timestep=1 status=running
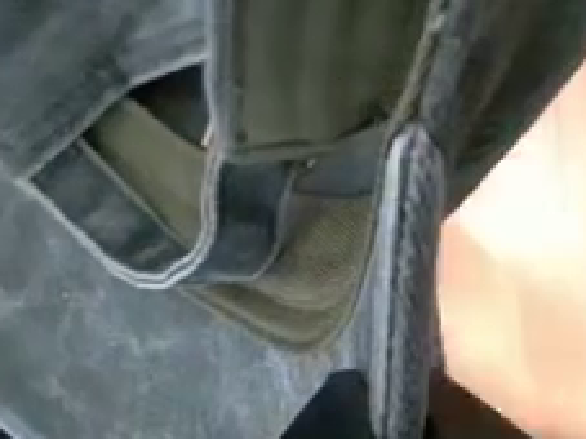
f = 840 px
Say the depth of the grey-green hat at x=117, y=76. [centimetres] about 17.8 cm
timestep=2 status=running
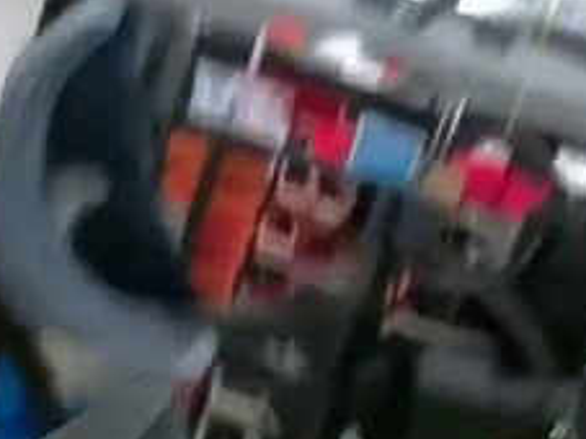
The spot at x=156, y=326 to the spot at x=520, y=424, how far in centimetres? about 19.2 cm
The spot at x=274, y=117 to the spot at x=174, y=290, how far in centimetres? about 272.7 cm
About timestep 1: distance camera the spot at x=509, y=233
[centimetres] about 30.7 cm
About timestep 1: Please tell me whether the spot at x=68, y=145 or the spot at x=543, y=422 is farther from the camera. the spot at x=543, y=422
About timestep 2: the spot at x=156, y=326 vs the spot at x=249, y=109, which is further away the spot at x=249, y=109
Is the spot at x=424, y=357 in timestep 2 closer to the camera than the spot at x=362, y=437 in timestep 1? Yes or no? no
